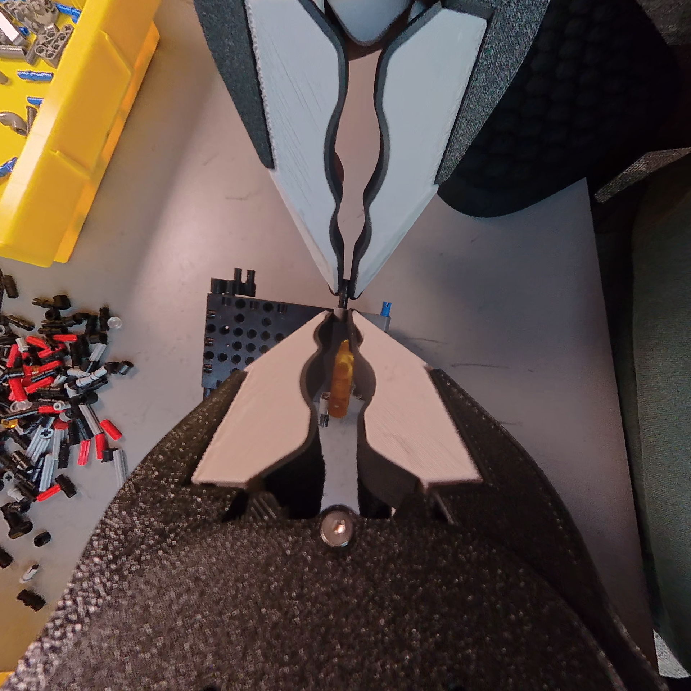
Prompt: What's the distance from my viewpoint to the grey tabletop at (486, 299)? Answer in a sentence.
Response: Relative to the camera, the grey tabletop at (486, 299) sits at a depth of 199 mm.

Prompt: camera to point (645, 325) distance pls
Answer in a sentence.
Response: In camera coordinates, point (645, 325) has a depth of 159 mm.

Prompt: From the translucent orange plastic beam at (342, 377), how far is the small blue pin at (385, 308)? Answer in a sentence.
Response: The direct distance between the translucent orange plastic beam at (342, 377) and the small blue pin at (385, 308) works out to 55 mm.

